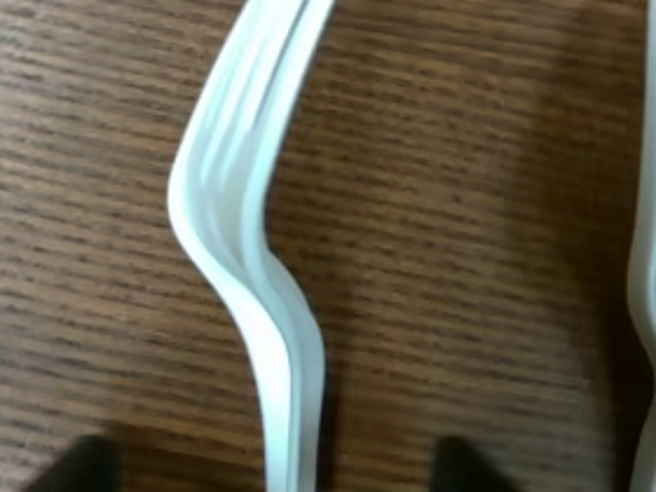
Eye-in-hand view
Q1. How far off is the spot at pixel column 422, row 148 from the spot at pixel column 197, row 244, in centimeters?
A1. 3 cm

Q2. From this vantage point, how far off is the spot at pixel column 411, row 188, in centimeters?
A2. 10 cm

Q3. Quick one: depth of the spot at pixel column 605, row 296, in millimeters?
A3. 107 mm

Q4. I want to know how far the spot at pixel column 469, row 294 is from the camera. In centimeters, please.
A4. 10 cm

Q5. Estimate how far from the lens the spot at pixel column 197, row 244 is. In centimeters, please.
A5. 10 cm

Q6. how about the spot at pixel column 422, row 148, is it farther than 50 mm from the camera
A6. yes

